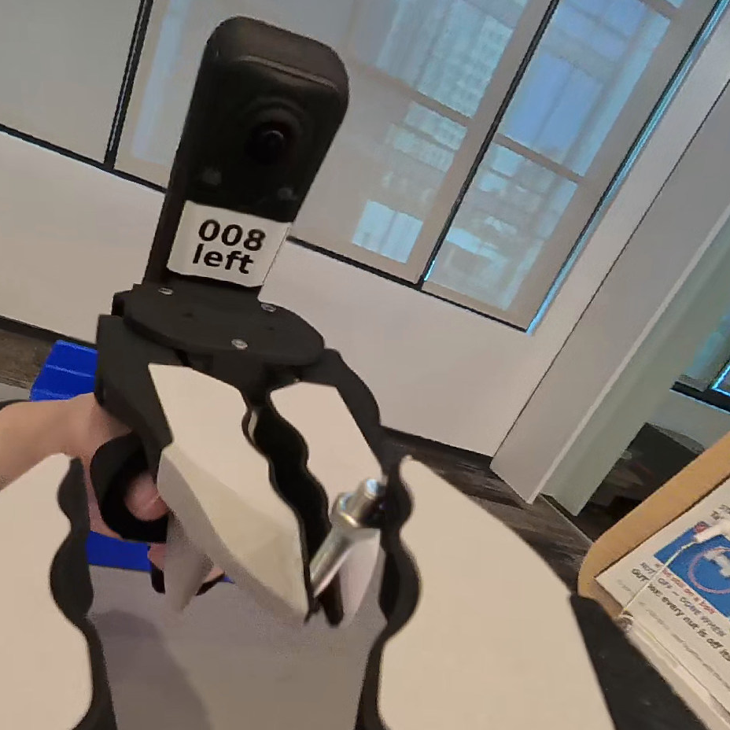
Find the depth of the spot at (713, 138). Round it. Approximately 349 cm.
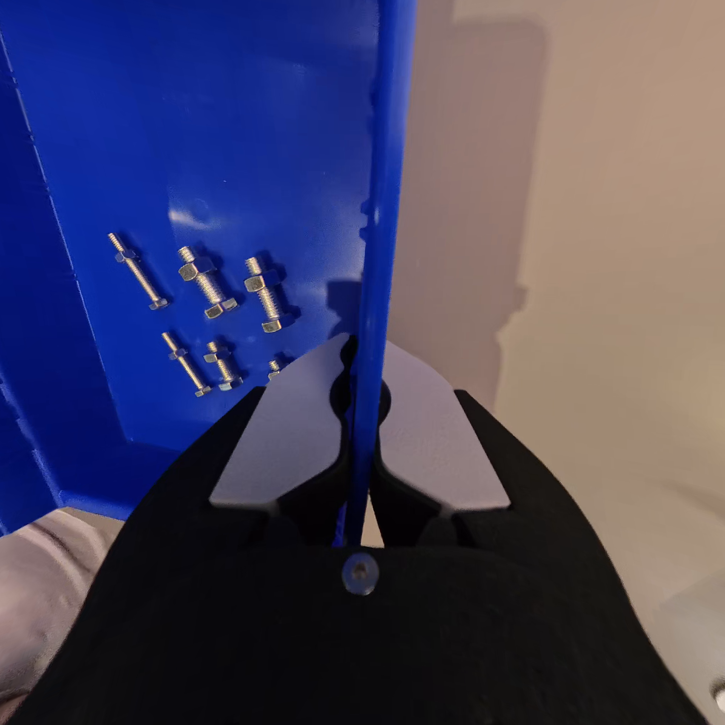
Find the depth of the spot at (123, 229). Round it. Approximately 17 cm.
